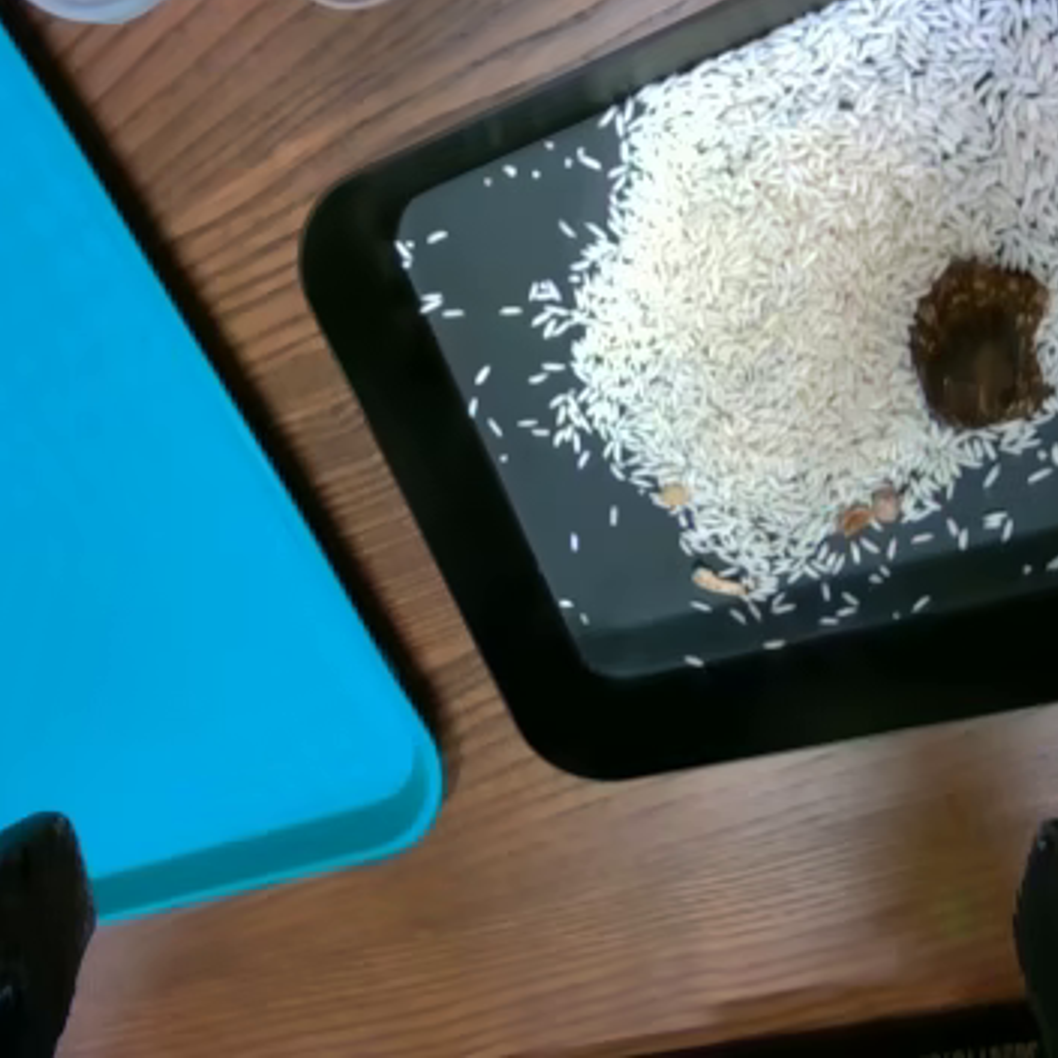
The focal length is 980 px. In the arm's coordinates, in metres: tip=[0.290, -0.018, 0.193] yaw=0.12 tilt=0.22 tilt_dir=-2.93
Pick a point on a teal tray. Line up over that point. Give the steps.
Teal tray: at (91, 653)
Where the gripper would land: (706, 337)
Gap right in the image ~ -0.230 m
Gap up in the image ~ -0.142 m
Image right, in the arm's axes = (cos(yaw), sin(yaw)) = (cos(0.12), sin(0.12)) = (0.993, 0.120)
Image up, in the arm's axes = (-sin(yaw), cos(yaw)) = (-0.120, 0.993)
Move = gap right * image right + gap up * image up = -0.230 * (0.993, 0.120) + (-0.142) * (-0.120, 0.993) = (-0.211, -0.169) m
New position = tip + move = (0.290, -0.018) + (-0.211, -0.169) = (0.079, -0.187) m
Distance to move = sqrt((-0.211)**2 + (-0.169)**2) = 0.270 m
Lined up before the move (within 0.02 m)? 0.270 >= 0.02, so no
